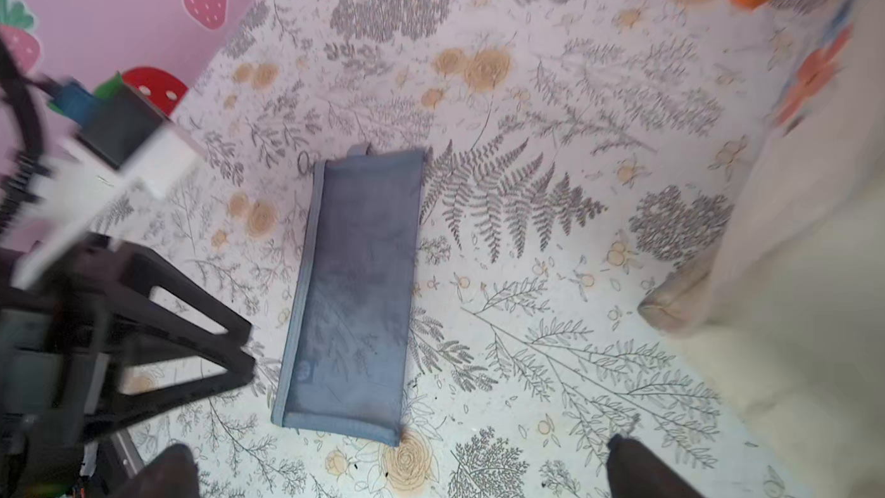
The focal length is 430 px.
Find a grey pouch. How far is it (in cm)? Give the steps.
Pixel: (346, 344)
Edges: (335, 432), (360, 154)
Apparent span = sqrt((360 - 335)^2 + (432 - 154)^2) = 279 px
Physical span ≈ 23.1 cm
Distance from the camera = focal length * physical span / apparent span = 430 * 23.1 / 279 = 35.6 cm
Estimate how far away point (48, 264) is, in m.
0.170
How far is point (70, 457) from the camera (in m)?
0.387
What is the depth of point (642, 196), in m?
0.304
